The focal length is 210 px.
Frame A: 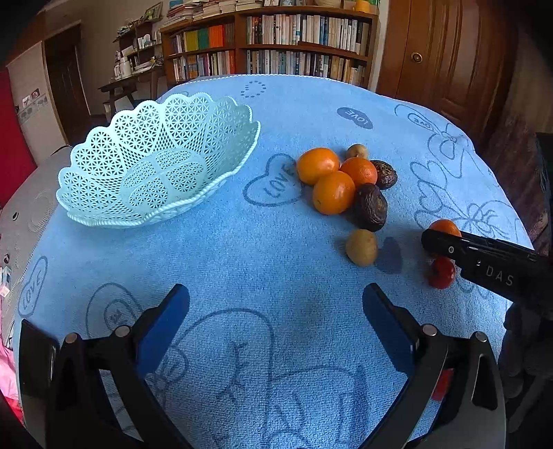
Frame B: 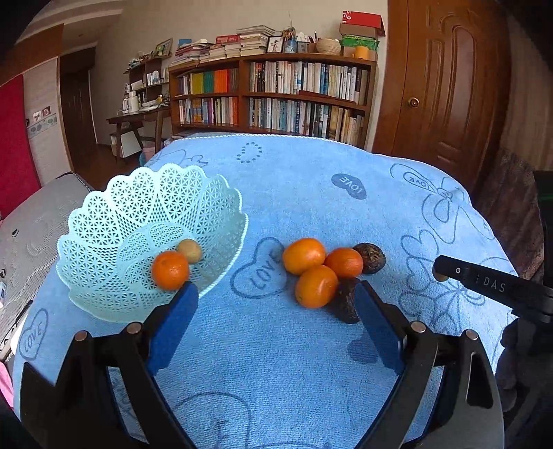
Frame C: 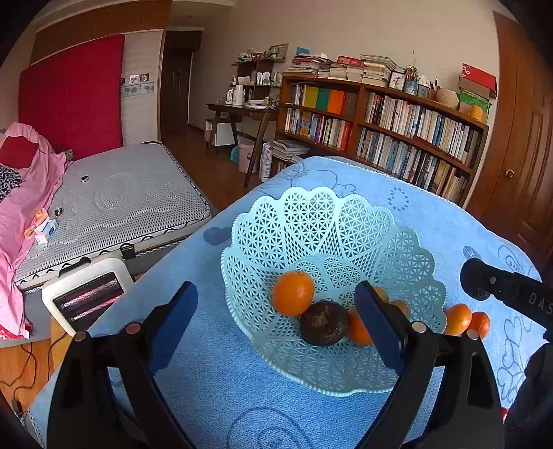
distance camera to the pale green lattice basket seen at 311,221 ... 0.25 m.
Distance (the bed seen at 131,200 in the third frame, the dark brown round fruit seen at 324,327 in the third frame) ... 1.12 m.
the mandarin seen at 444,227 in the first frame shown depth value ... 0.14 m.
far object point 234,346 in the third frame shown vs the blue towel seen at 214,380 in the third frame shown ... Point 234,346 in the third frame shown.
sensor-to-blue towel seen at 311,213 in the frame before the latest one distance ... 0.29 m.
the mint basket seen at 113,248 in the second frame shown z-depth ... 0.21 m.
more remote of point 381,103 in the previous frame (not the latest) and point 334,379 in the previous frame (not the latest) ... Point 381,103 in the previous frame (not the latest).
